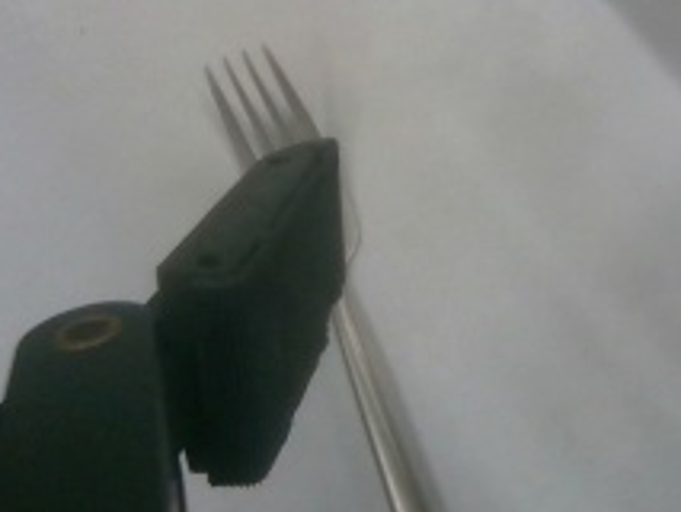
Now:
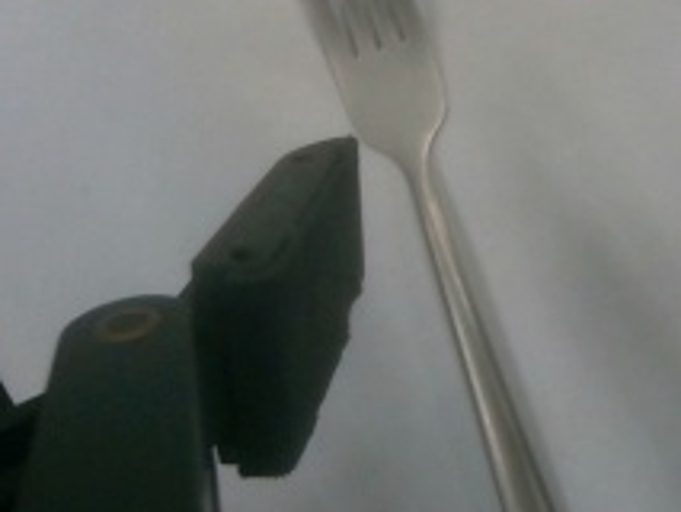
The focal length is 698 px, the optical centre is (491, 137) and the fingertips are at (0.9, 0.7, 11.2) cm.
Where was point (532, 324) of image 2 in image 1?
[444, 424]
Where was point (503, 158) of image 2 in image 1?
[411, 277]
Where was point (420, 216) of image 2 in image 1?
[338, 336]
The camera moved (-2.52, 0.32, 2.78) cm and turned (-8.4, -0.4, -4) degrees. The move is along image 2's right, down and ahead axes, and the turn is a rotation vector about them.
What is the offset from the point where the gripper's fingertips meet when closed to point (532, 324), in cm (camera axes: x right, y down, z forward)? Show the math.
In image 1: (444, 424)
Lens distortion: small
With the camera's turn undone = (444, 424) rotated by (8.4, 0.4, 4) degrees = (435, 307)
Disparity in x = 435 - 532 = -97 px
Pixels from centre = 435 - 491 = -56 px
Depth = (focal length * move right - pixels from centre * move ahead) / disparity = (698 * (-2.52) - (-56) * 2.78) / (-97) = (-1758.96 - (-155.68)) / (-97) = -1603.28 / (-97) = 16.5 cm
Right of the camera = (x - centre x) * depth / focal length = (532 - 491) * 16.5 / 698 = 1.0 cm
Down from the camera = (y - centre y) * depth / focal length = (324 - 137) * 16.5 / 698 = 4.4 cm
From the fingertips = (right, down, depth) - fingertips = (1.0, 4.4, 16.5) - (0.9, 0.7, 11.2) = (0.1, 3.7, 5.3) cm
Between the fingers? no
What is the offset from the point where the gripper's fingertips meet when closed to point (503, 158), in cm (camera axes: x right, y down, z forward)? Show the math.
In image 1: (411, 277)
Lens distortion: small
With the camera's turn undone = (411, 277) rotated by (8.4, 0.4, 4) degrees = (411, 167)
Disparity in x = 411 - 503 = -92 px
Pixels from centre = 411 - 491 = -80 px
Depth = (focal length * move right - pixels from centre * move ahead) / disparity = (698 * (-2.52) - (-80) * 2.78) / (-92) = (-1758.96 - (-222.4)) / (-92) = -1536.56 / (-92) = 16.7 cm
Right of the camera = (x - centre x) * depth / focal length = (503 - 491) * 16.7 / 698 = 0.3 cm
Down from the camera = (y - centre y) * depth / focal length = (158 - 137) * 16.7 / 698 = 0.5 cm
From the fingertips = (right, down, depth) - fingertips = (0.3, 0.5, 16.7) - (0.9, 0.7, 11.2) = (-0.6, -0.2, 5.5) cm
Between the fingers? no
